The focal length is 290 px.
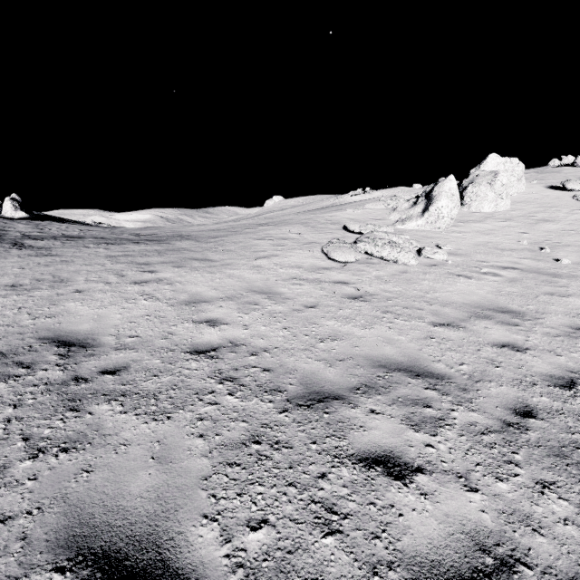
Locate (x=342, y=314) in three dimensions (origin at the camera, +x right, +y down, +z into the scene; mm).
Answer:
(1179, 543, 6562)

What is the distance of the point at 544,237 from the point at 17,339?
18.0 m

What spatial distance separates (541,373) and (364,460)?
3.81 metres

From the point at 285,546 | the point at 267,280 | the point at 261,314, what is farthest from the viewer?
the point at 267,280

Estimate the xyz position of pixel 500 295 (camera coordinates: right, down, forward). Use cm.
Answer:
(576, 16, 792)

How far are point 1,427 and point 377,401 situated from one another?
449 cm

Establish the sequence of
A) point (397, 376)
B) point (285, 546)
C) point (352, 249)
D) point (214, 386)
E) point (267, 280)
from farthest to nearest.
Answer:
point (352, 249), point (267, 280), point (397, 376), point (214, 386), point (285, 546)

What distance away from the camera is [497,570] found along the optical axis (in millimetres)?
2229

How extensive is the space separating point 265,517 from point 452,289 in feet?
25.4

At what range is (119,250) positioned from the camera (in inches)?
482

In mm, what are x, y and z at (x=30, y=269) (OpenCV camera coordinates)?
(-8219, -645, 9180)

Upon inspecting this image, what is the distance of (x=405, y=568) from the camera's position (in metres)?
2.20

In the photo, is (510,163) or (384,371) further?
(510,163)

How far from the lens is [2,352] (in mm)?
4734

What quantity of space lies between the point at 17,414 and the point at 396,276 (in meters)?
8.75

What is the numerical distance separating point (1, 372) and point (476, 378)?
7166 millimetres

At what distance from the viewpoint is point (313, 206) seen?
178 ft

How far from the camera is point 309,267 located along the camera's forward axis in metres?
9.54

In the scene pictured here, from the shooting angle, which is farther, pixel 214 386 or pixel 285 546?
pixel 214 386

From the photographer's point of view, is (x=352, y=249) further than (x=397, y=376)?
Yes

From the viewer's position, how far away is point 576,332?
6246 mm

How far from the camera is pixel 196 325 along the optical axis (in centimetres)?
587

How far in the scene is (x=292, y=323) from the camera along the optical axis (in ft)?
20.0
